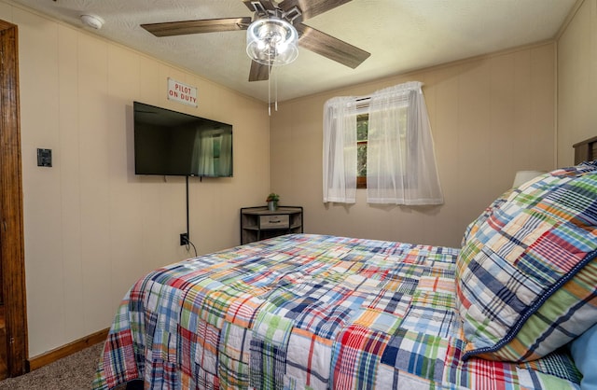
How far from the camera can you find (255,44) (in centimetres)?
156

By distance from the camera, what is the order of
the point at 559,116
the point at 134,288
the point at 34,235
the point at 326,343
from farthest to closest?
1. the point at 559,116
2. the point at 34,235
3. the point at 134,288
4. the point at 326,343

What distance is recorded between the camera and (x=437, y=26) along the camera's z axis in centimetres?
201

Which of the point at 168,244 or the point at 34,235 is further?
the point at 168,244

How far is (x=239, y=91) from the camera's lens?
335 centimetres

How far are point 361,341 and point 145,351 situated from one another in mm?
1040

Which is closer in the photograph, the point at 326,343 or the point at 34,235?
the point at 326,343

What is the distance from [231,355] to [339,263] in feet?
2.46

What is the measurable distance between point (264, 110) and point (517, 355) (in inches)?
146

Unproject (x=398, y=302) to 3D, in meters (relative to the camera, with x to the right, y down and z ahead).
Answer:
(0.38, 0.40, 0.98)

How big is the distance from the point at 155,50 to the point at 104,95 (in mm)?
605

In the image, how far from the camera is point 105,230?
7.14 ft

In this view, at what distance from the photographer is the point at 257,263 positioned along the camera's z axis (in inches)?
57.7

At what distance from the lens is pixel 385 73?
111 inches

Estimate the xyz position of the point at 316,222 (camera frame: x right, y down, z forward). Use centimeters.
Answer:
(24, 37, 351)

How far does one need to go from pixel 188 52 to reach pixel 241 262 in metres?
2.03

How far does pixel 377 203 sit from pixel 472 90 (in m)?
1.44

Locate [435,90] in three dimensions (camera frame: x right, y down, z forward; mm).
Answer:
(1407, -1080, 2691)

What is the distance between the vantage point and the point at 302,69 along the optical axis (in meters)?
2.73

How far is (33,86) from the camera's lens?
179cm

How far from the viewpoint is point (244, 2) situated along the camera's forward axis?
129 centimetres

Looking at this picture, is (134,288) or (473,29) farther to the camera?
(473,29)

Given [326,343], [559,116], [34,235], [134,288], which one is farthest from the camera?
[559,116]
